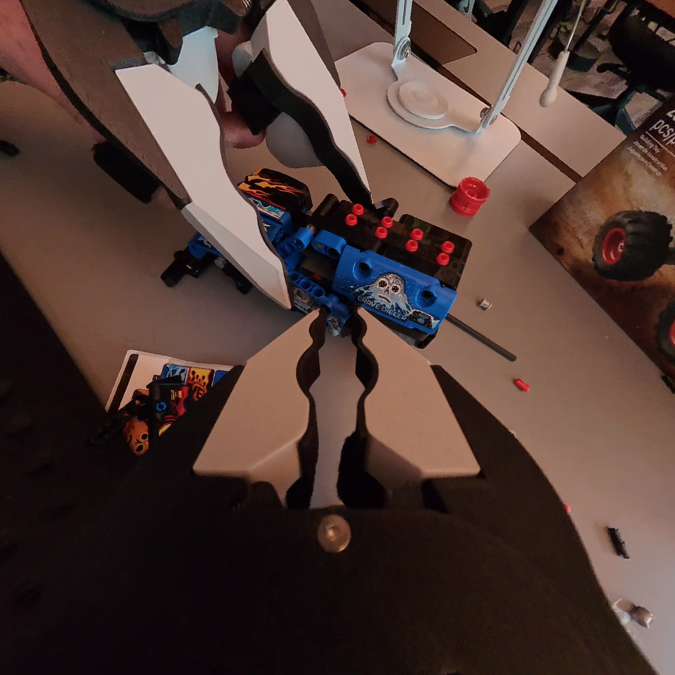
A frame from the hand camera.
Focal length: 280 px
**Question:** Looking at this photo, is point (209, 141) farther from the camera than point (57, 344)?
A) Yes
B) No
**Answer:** B

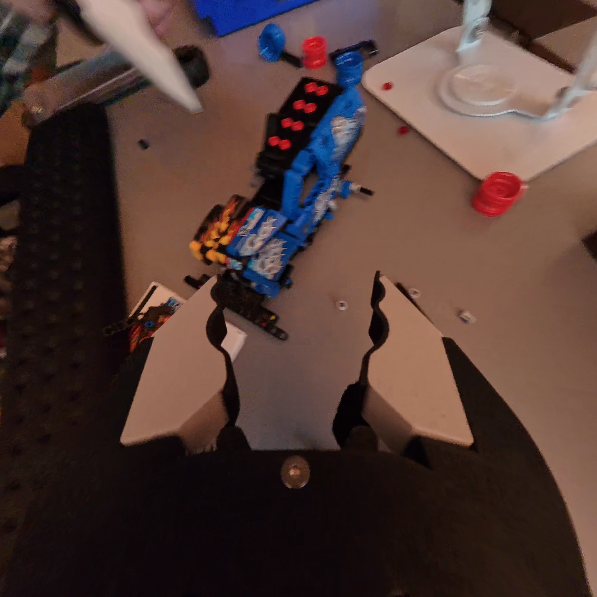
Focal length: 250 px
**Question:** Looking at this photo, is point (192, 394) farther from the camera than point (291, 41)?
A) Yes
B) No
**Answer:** B

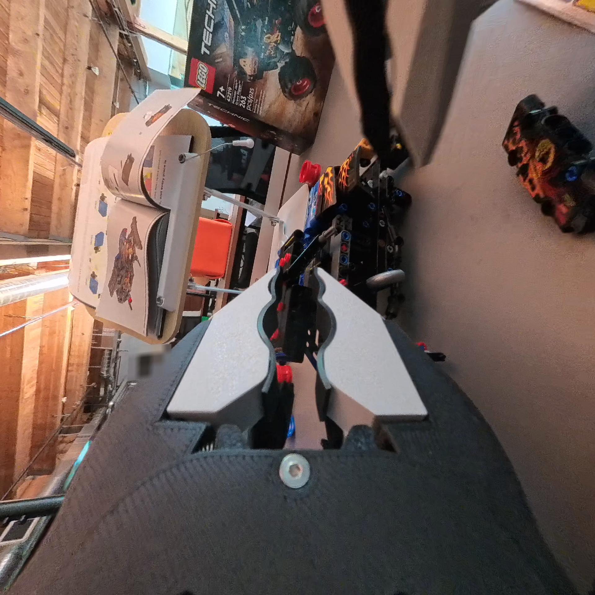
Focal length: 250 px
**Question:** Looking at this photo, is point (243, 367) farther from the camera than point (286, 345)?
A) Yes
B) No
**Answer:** B

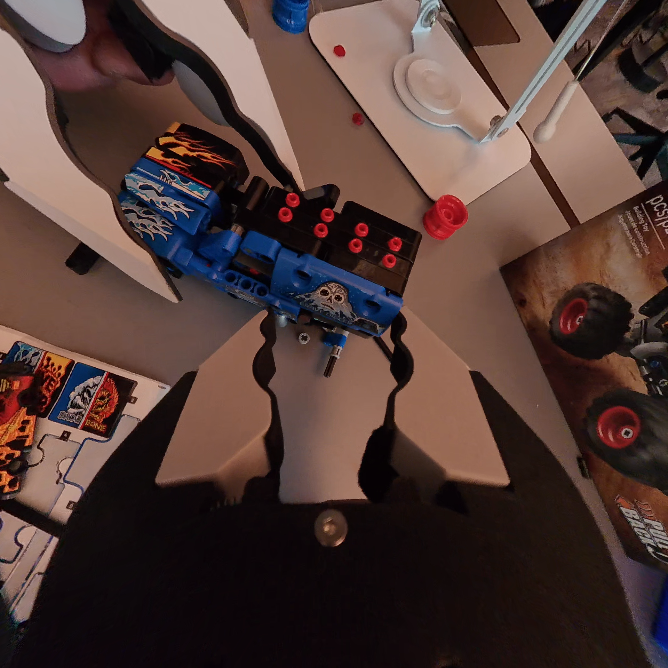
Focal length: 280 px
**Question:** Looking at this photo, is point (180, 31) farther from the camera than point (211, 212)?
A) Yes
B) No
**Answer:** B

